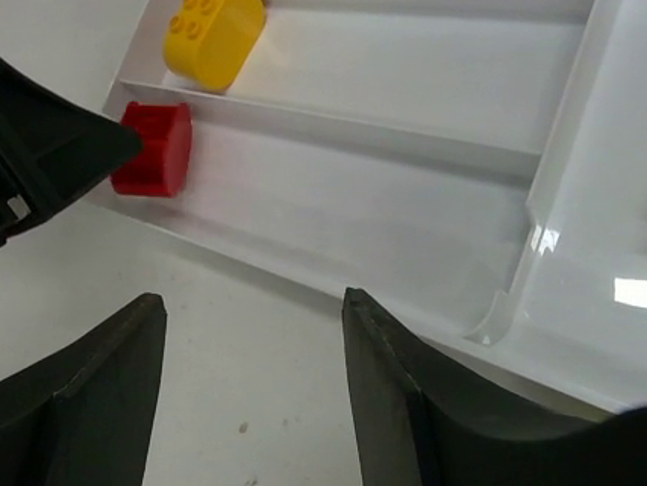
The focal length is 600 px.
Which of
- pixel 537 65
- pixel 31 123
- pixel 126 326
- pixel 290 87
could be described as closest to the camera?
pixel 126 326

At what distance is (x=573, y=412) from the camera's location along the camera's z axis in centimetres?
24.3

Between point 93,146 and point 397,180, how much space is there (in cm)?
14.8

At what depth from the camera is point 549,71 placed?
278mm

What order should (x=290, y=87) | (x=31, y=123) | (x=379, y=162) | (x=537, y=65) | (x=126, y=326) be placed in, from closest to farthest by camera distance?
(x=126, y=326) < (x=31, y=123) < (x=537, y=65) < (x=379, y=162) < (x=290, y=87)

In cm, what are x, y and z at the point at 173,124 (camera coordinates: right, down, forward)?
(-8.5, -6.7, 33.0)

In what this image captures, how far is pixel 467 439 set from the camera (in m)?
0.060

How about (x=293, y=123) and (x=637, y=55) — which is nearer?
(x=637, y=55)

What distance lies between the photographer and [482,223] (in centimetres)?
27.5

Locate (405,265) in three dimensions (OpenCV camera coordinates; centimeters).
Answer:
(3.8, 1.0, 28.5)

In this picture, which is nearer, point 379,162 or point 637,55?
point 637,55

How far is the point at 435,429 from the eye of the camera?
0.070 meters

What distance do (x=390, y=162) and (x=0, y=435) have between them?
25.7 cm

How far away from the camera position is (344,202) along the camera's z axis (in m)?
0.309

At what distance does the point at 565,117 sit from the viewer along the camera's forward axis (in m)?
0.246

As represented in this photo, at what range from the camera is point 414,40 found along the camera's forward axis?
0.315 meters

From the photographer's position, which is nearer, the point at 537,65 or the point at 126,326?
the point at 126,326

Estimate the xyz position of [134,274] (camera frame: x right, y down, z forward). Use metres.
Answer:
(-0.117, 0.020, 0.364)

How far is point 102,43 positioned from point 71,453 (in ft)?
1.388

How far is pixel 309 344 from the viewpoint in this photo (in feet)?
0.987

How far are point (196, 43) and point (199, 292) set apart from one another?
0.467 ft

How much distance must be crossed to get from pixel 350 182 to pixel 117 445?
22.5 centimetres

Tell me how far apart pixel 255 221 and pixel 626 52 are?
0.194 metres
